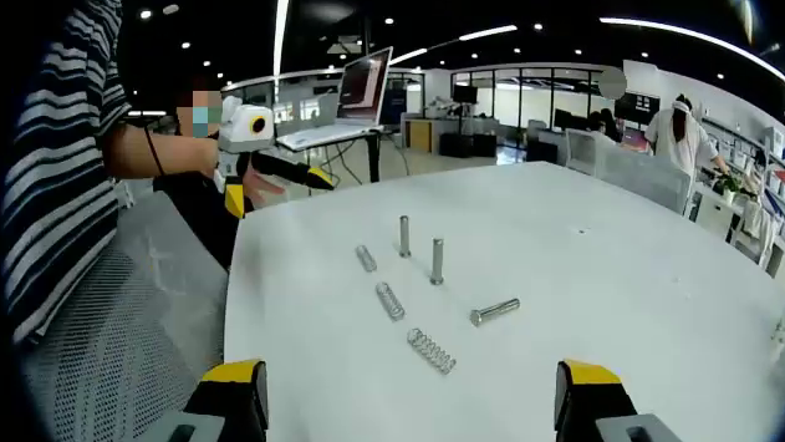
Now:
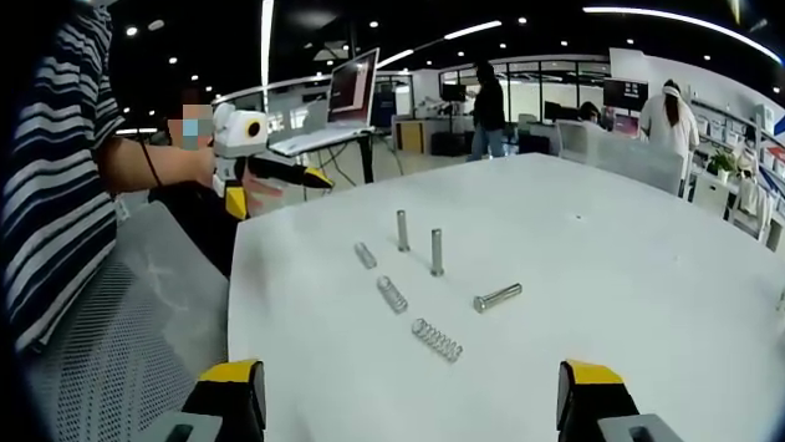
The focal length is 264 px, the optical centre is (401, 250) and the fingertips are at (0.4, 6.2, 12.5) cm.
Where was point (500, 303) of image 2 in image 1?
[497, 317]
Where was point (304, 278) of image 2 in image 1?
[304, 277]
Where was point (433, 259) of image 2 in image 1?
[433, 268]
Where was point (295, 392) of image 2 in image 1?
[290, 393]
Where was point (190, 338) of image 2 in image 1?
[189, 325]
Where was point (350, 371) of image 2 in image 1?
[344, 377]
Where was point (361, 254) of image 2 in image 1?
[362, 257]
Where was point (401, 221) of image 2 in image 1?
[403, 226]
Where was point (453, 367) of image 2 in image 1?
[446, 379]
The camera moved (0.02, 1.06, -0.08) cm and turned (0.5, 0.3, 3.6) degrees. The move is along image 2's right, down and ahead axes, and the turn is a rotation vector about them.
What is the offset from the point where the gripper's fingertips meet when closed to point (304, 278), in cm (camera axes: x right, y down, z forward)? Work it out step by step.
Same point in image 1: (304, 277)
Lens distortion: small
Corrected for the turn = (304, 277) rotated by (-0.5, -0.3, -3.6) degrees = (304, 285)
Shift in y = 285 - 278 = 7 px, too small to triangulate
Depth: about 34.3 cm
Right of the camera: about -13.4 cm
Down from the camera: about 3.7 cm
From the fingertips = (right, down, depth) - fingertips = (-13.4, 3.7, 34.3) - (0.4, 6.2, 12.5) = (-13.8, -2.5, 21.8) cm
Would the fingertips close on that exact spot? no
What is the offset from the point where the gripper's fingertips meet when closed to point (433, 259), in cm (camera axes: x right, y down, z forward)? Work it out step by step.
Same point in image 1: (433, 268)
Lens distortion: small
Corrected for the turn = (433, 268) rotated by (-0.5, -0.3, -3.6) degrees = (433, 268)
Shift in y = 268 - 259 = 9 px, too small to triangulate
Depth: about 31.2 cm
Right of the camera = (x - centre x) * depth / focal length = (433 - 401) * 31.2 / 264 = 3.8 cm
Down from the camera = (y - centre y) * depth / focal length = (259 - 250) * 31.2 / 264 = 1.1 cm
From the fingertips = (right, down, depth) - fingertips = (3.8, 1.1, 31.2) - (0.4, 6.2, 12.5) = (3.4, -5.1, 18.7) cm
Would the fingertips close on that exact spot? no
